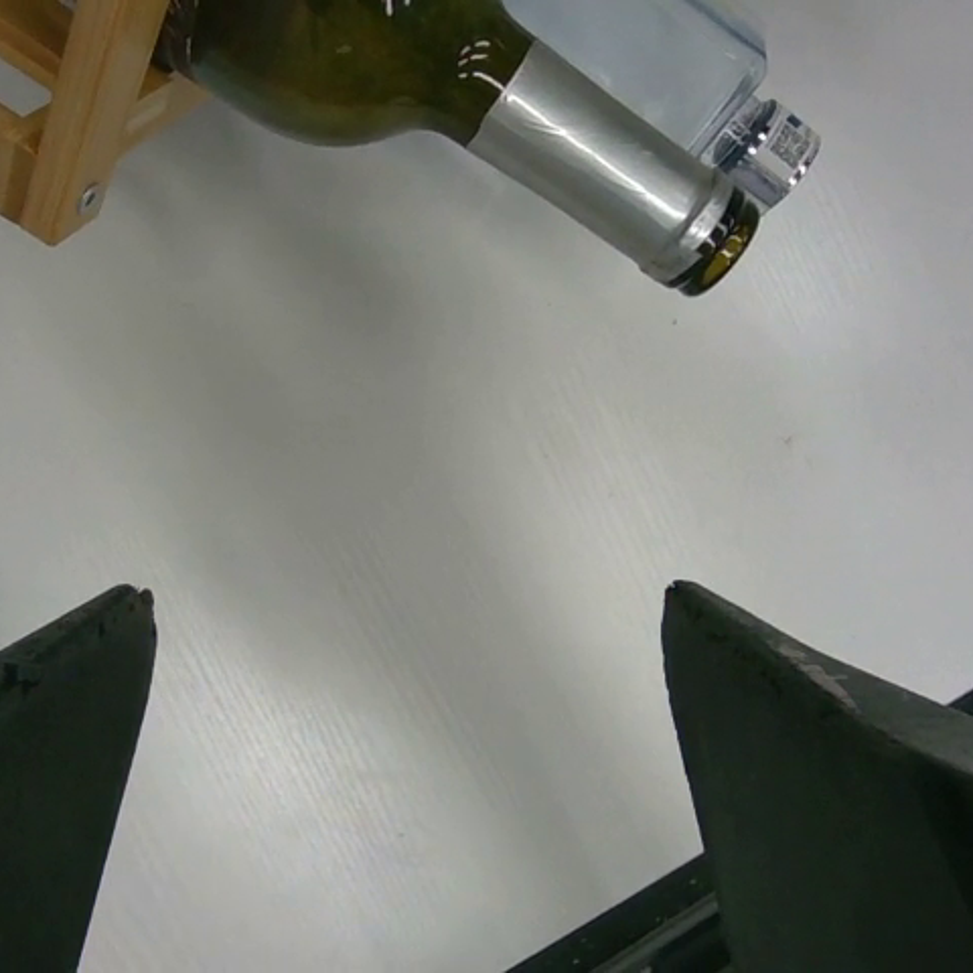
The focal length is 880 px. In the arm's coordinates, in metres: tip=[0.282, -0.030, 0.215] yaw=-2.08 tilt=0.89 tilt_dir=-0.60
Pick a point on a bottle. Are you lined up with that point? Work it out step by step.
Bottle: at (349, 71)
Going straight down, the gripper lands at: (352, 537)
Error right in the picture ~ -0.006 m
Error up in the picture ~ 0.110 m
Picture right, in the arm's axes = (cos(yaw), sin(yaw)) = (cos(-2.08), sin(-2.08)) = (-0.487, -0.873)
Picture up, in the arm's axes = (-sin(yaw), cos(yaw)) = (0.873, -0.487)
Move = error right * picture right + error up * picture up = -0.006 * (-0.487, -0.873) + 0.110 * (0.873, -0.487) = (0.099, -0.048) m
New position = tip + move = (0.282, -0.030) + (0.099, -0.048) = (0.381, -0.078) m
Length of the move = sqrt(0.099**2 + (-0.048)**2) = 0.110 m
Lined up (within 0.02 m)? 0.110 >= 0.02, so no
